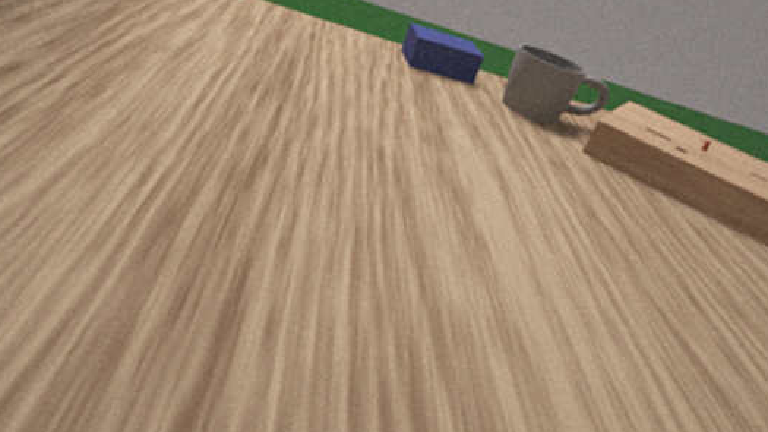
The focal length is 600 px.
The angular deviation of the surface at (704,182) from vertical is 0°.
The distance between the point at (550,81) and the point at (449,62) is 0.111 metres.
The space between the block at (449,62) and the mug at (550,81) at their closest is 0.032 metres.
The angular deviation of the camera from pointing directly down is 61°.
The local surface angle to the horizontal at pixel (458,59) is 89°.
